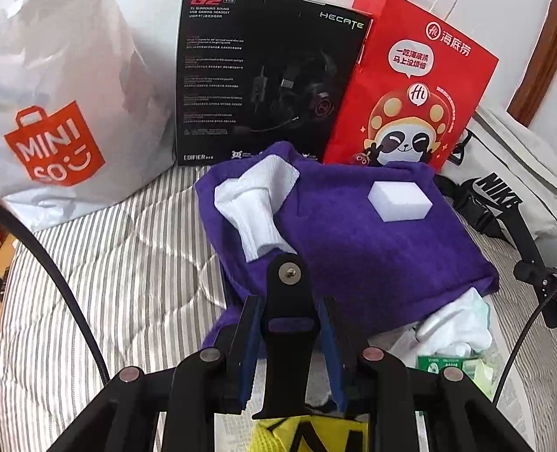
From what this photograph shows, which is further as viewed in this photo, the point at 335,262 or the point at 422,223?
the point at 422,223

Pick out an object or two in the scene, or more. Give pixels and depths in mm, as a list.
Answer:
- black strap clip [288,325]: 111 mm

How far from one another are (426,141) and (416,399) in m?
0.409

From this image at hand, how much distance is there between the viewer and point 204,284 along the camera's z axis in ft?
0.804

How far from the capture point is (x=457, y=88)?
29.7 centimetres

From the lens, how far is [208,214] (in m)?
0.254

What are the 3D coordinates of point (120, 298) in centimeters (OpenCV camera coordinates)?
(-15.2, 6.7, 21.7)

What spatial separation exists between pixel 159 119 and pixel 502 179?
53.9 centimetres

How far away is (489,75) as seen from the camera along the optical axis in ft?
0.893

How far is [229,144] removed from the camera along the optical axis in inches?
13.26

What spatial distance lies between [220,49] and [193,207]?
0.183m

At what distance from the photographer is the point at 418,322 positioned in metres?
0.247

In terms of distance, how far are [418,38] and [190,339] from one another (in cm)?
41.9

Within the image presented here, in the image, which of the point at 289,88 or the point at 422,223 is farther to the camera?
the point at 422,223

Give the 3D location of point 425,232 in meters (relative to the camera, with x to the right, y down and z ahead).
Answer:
(0.207, 0.008, 0.339)

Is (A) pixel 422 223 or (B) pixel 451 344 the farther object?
(A) pixel 422 223

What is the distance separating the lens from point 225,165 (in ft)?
0.993

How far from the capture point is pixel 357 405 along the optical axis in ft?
0.202
